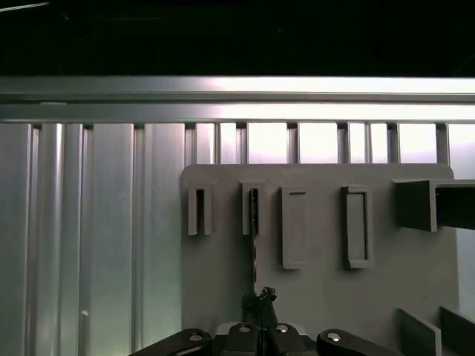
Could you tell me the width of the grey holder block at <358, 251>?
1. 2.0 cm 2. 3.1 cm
1. 2.0 cm
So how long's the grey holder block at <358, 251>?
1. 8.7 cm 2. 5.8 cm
2. 5.8 cm
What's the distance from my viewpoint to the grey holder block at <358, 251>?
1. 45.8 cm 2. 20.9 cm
2. 20.9 cm
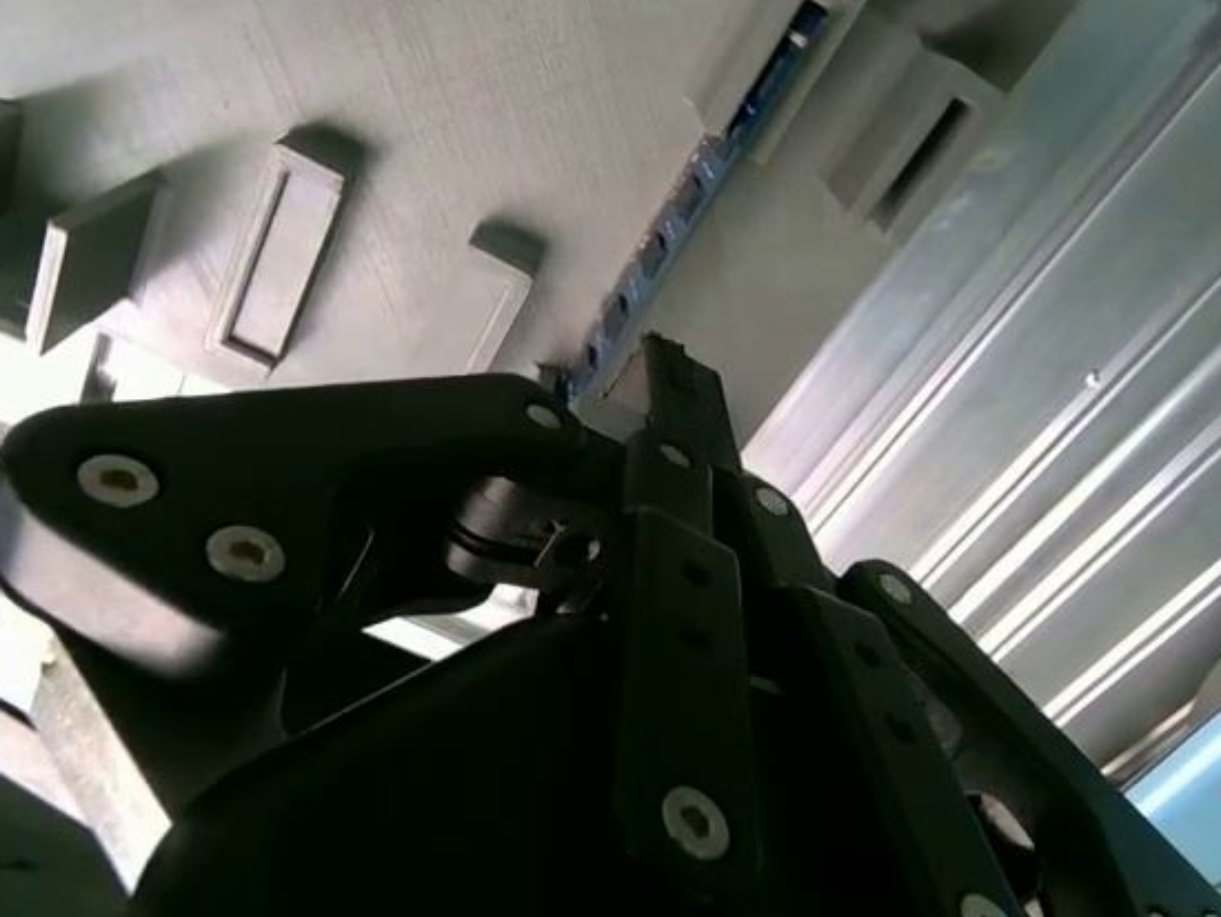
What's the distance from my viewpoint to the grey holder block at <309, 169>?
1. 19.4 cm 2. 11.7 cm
1. 19.4 cm
